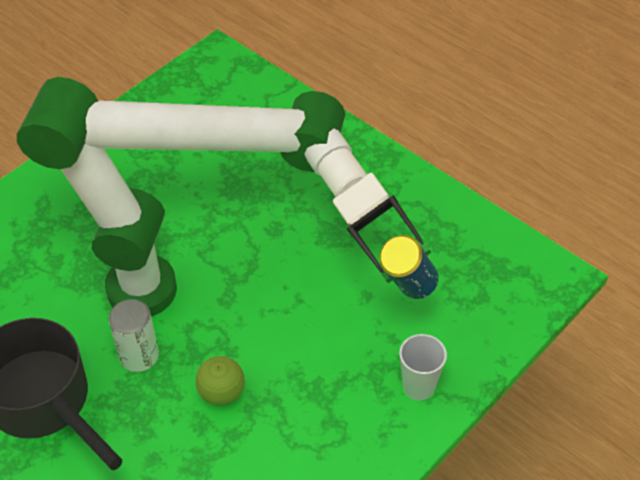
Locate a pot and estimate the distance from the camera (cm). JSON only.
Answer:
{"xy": [41, 375], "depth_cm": 182.2}

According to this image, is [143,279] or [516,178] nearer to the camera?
[143,279]

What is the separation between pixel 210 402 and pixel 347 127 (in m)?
0.676

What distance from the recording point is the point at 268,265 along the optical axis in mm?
1966

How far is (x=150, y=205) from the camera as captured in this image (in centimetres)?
178.7

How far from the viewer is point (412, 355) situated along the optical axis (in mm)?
1783

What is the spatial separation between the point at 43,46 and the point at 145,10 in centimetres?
36.2

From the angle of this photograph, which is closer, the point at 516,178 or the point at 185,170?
the point at 185,170

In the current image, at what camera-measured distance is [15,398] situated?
1795 mm

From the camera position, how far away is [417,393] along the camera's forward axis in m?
1.773

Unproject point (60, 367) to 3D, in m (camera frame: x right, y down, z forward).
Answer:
(-0.430, 0.211, 1.831)

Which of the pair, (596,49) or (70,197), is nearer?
(70,197)

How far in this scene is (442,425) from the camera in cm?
176.6

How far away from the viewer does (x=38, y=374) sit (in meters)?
1.823

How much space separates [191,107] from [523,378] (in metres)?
1.425

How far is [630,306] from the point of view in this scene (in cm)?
295.3

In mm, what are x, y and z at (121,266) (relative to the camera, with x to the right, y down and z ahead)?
(-322, 43, 1795)

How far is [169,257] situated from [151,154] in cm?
25.7
